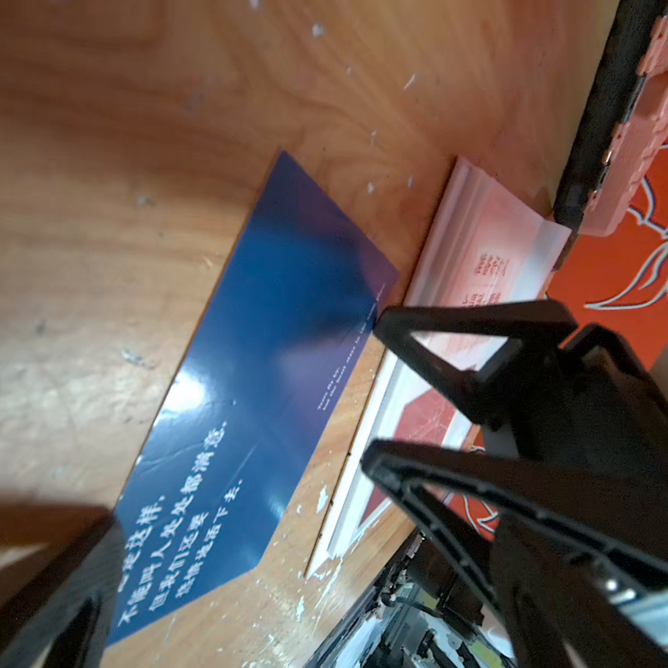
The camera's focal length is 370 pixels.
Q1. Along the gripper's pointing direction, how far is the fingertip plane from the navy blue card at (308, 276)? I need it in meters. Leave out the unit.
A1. 0.047

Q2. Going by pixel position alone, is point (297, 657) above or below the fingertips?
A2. below

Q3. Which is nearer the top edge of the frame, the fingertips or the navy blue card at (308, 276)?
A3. the navy blue card at (308, 276)

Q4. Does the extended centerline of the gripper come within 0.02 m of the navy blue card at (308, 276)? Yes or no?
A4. no

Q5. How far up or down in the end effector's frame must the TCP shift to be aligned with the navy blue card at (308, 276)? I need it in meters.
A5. up by 0.048

